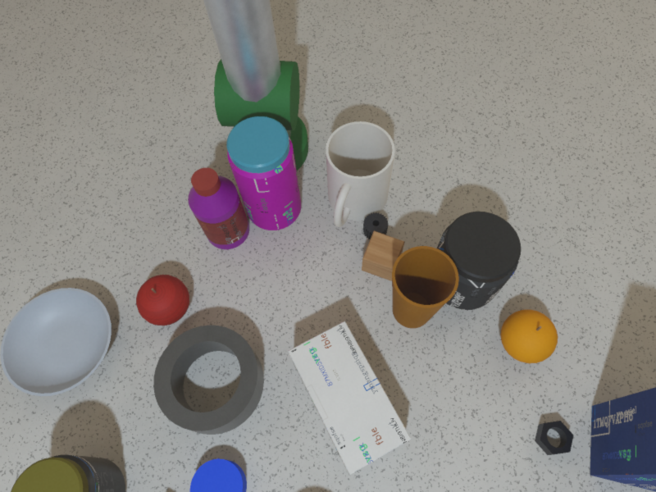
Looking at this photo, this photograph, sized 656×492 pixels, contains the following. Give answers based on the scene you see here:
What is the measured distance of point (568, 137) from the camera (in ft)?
2.372

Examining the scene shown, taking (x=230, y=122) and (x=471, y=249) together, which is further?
(x=230, y=122)

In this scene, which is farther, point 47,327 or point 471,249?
point 47,327

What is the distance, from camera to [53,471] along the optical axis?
46.6 centimetres

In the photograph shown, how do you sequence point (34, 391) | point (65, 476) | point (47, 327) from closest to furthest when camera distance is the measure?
point (65, 476) < point (34, 391) < point (47, 327)

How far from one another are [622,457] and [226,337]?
0.415m

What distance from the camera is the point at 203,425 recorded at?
52.8 cm

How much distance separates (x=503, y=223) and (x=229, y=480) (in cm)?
39.9

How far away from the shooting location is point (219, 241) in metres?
0.642

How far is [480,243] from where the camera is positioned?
54.3cm

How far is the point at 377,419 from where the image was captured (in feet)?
1.670

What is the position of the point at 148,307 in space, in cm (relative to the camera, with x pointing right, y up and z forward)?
(-20.6, -7.1, 58.0)

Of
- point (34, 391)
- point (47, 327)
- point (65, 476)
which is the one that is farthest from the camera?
point (47, 327)

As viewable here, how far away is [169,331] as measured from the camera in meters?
0.620

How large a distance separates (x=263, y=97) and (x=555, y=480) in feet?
1.731

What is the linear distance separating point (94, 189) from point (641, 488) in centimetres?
75.7

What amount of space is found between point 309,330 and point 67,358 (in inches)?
11.43

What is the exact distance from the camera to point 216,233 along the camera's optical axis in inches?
24.40

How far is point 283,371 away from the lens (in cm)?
59.7

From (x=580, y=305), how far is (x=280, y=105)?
0.433 metres

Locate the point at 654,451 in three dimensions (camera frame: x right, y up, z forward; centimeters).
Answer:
(28.0, -17.6, 43.5)

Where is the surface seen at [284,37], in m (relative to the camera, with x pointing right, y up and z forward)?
(-0.069, 0.337, 0.818)

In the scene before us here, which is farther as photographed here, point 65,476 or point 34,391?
point 34,391
